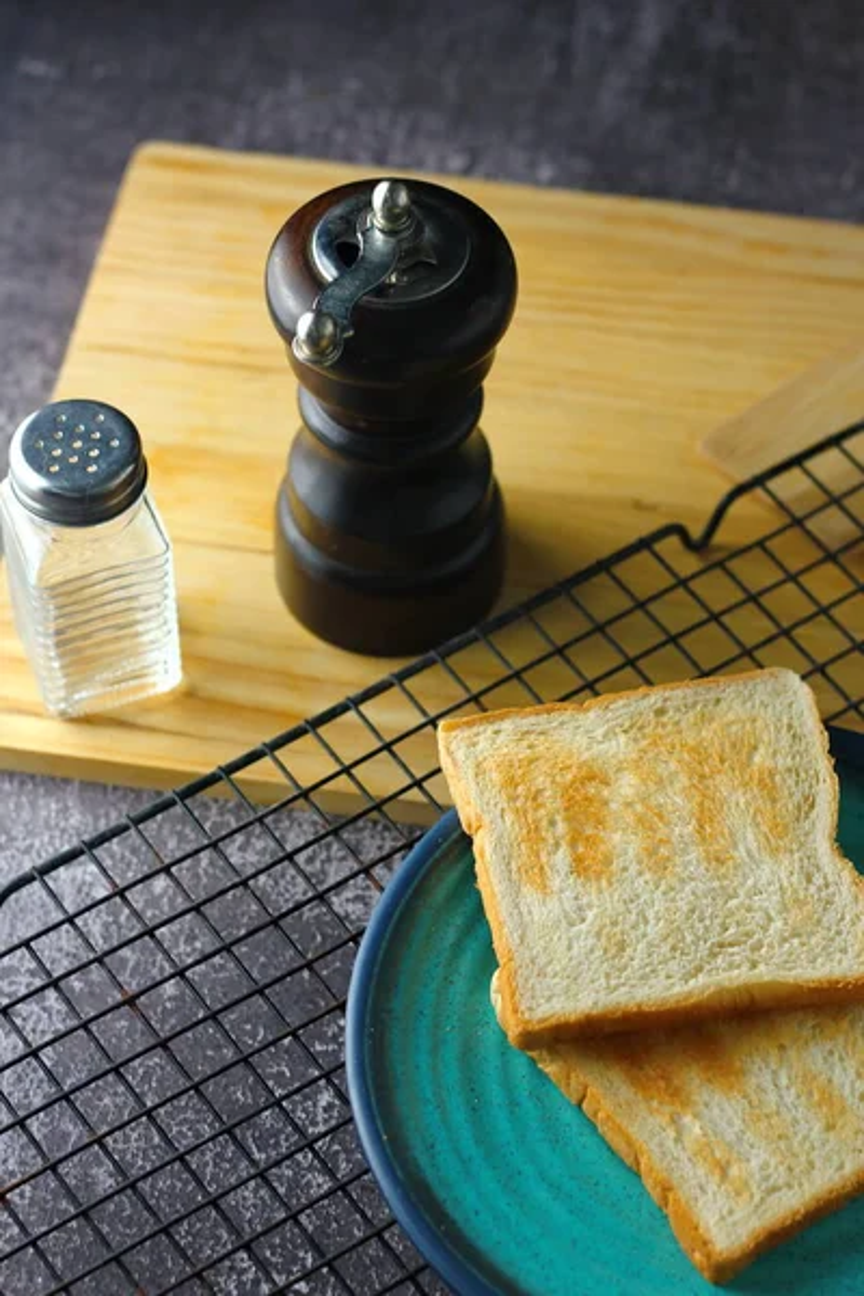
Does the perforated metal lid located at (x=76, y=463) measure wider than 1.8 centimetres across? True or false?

True.

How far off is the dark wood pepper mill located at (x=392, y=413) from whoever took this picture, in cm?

79.9 centimetres.

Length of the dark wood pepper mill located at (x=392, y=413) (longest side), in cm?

12.9 centimetres.

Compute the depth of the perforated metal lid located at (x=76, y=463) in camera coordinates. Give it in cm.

80.0 centimetres.

